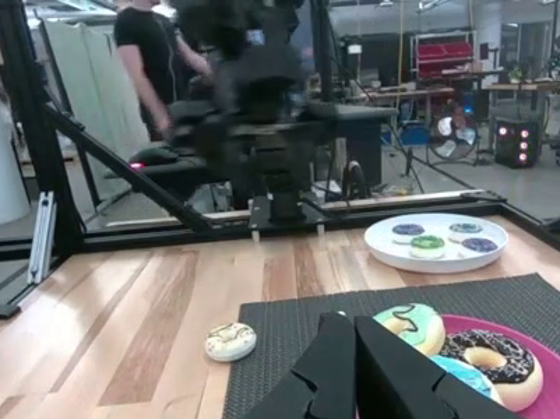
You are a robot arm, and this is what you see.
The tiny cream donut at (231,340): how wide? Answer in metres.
0.048 metres

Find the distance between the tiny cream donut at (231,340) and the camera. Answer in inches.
16.9 inches

